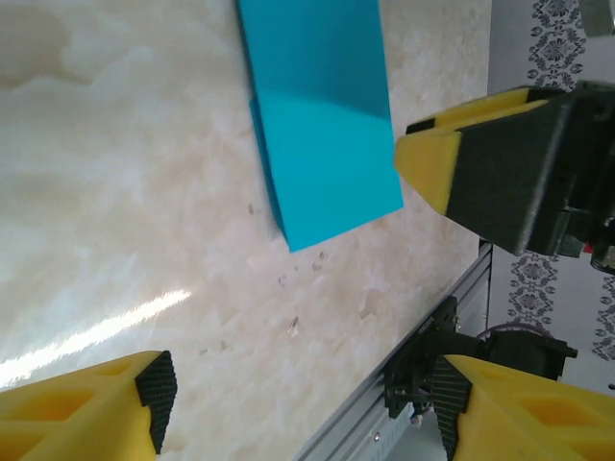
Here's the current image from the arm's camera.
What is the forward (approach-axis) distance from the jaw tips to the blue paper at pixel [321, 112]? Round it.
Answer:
Around 18 cm
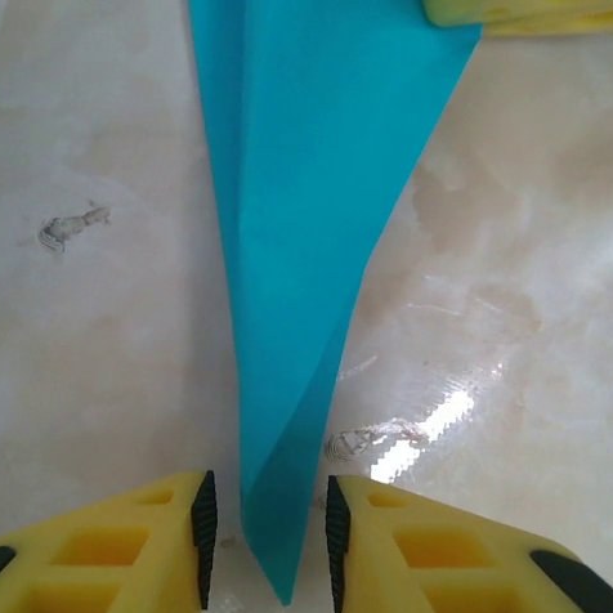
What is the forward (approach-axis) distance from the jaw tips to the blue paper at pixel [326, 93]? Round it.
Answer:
Around 4 cm
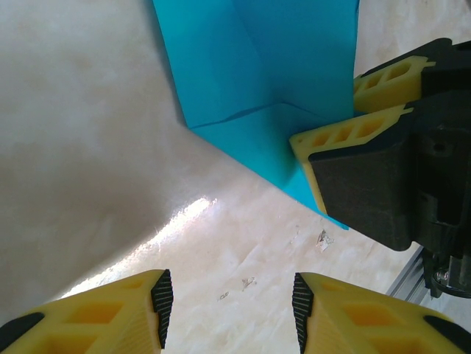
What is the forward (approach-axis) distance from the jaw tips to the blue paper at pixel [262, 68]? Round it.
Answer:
Around 8 cm
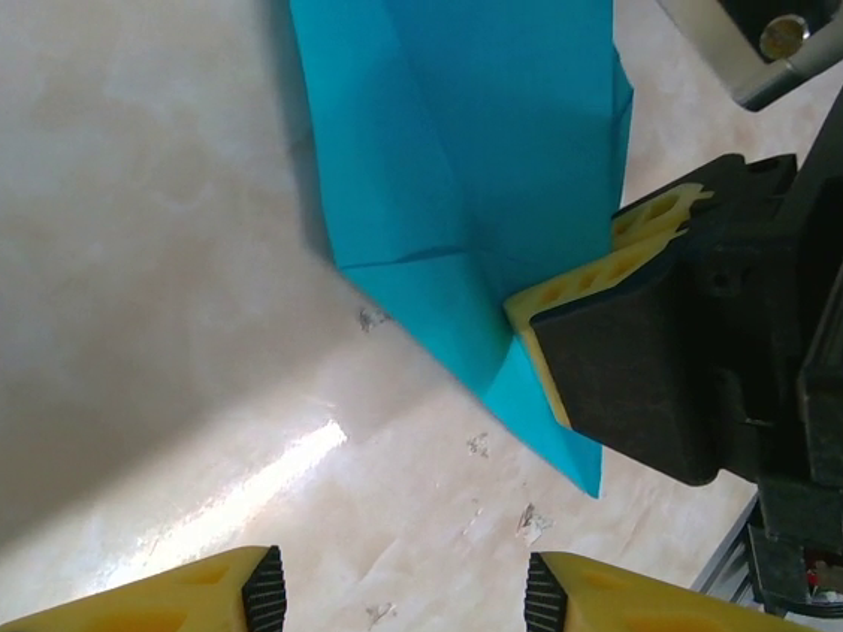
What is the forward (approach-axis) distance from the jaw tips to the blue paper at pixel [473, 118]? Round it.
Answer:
Around 9 cm
